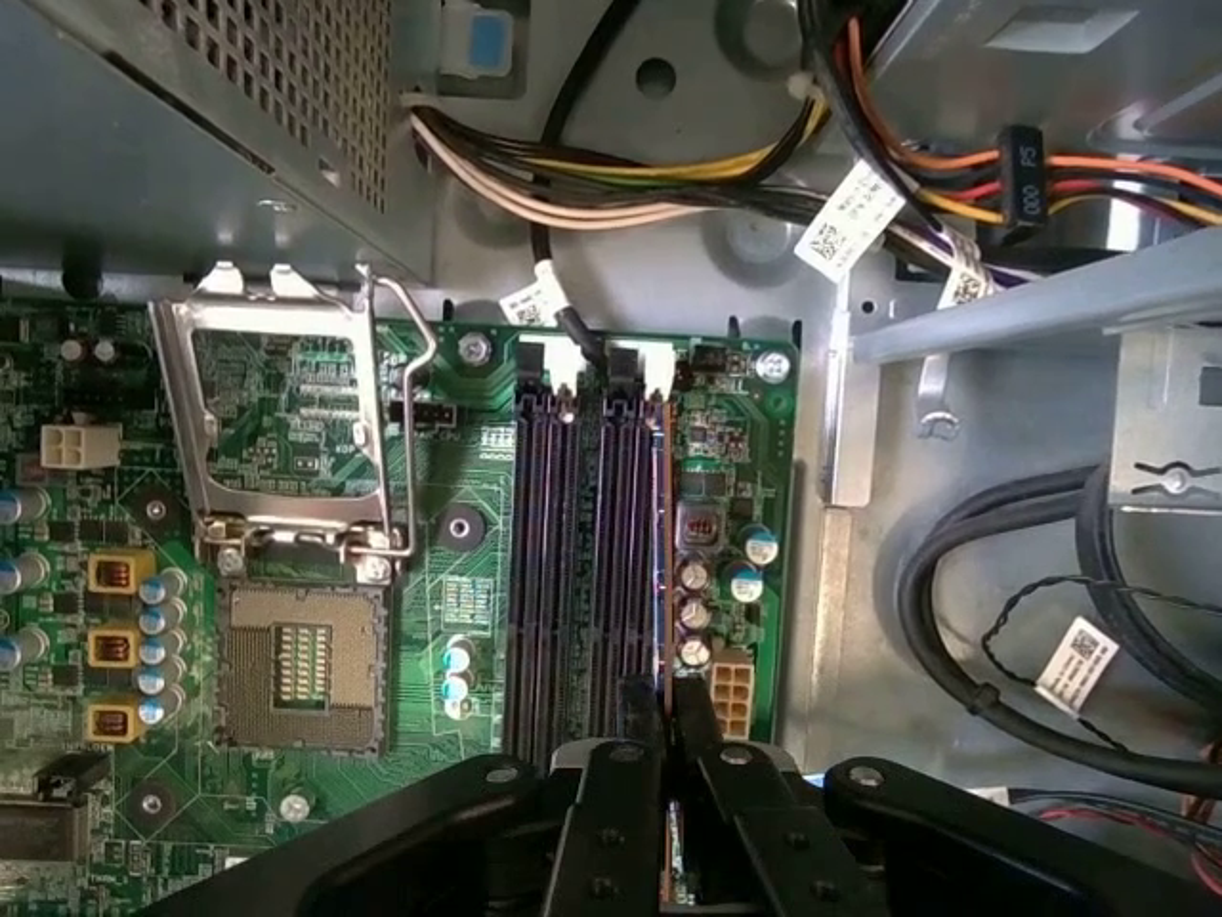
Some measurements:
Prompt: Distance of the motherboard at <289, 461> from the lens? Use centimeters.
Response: Close to 18.4 centimeters.

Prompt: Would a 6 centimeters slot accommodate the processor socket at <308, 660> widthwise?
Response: Yes

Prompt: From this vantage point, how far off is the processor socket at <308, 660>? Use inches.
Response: Roughly 7.4 inches.

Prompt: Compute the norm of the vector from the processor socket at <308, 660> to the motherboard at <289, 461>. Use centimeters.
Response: Roughly 5.0 centimeters in a straight line.

